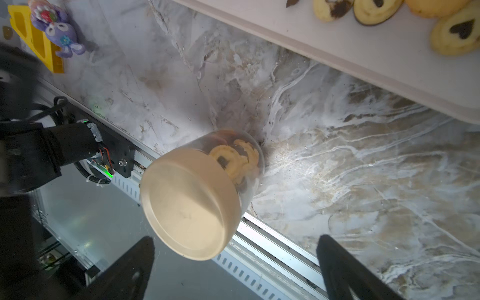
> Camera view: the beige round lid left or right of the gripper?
left
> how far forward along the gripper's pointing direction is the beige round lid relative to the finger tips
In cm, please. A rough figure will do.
3 centimetres
